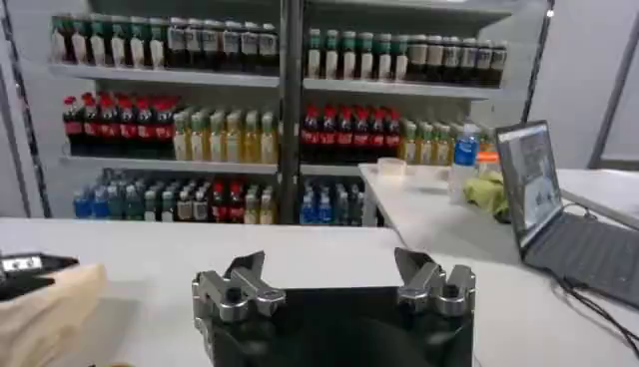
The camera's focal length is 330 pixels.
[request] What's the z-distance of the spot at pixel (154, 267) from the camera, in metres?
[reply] 0.518 m
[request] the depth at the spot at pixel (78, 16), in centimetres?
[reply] 126.0 cm
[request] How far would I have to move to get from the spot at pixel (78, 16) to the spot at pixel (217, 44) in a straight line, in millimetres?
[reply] 531 mm
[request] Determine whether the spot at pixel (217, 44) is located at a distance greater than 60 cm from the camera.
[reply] Yep
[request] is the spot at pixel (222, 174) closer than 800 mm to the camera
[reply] Nope
